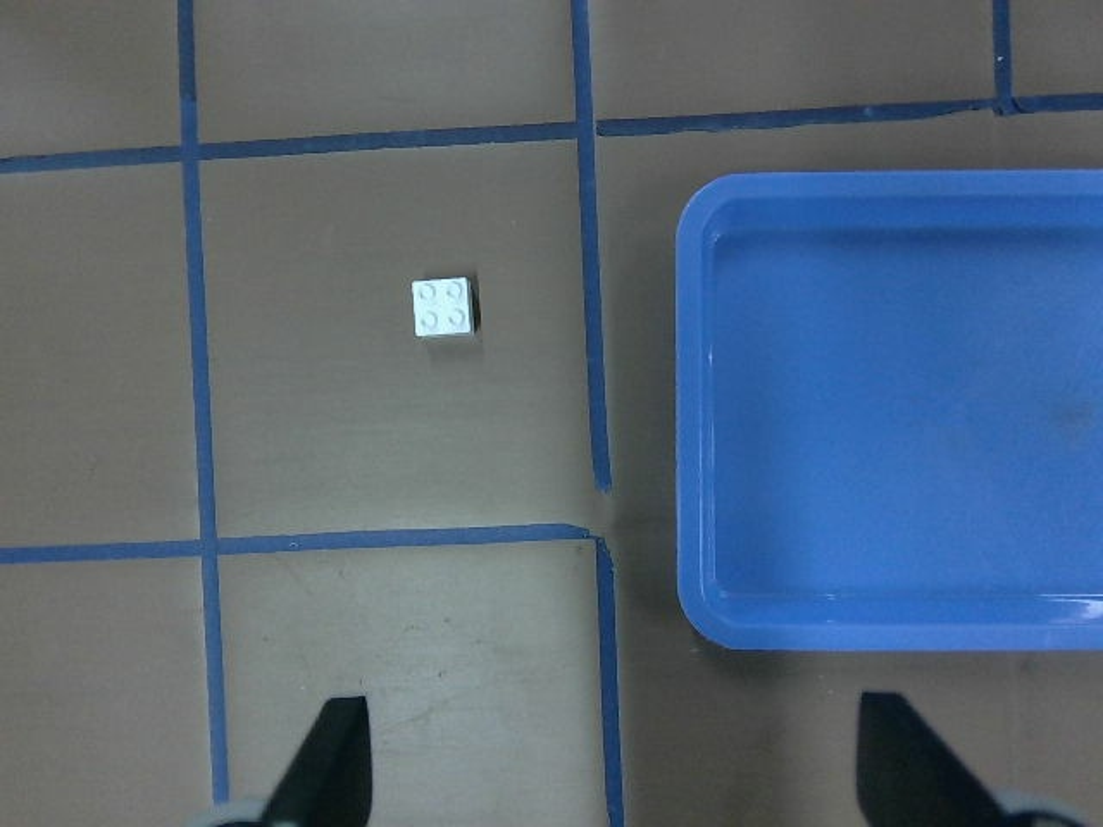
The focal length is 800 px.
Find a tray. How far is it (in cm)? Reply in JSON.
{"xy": [890, 331], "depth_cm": 47.1}
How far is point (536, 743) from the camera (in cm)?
48.3
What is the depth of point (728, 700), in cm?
47.8
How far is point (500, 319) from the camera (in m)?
0.483
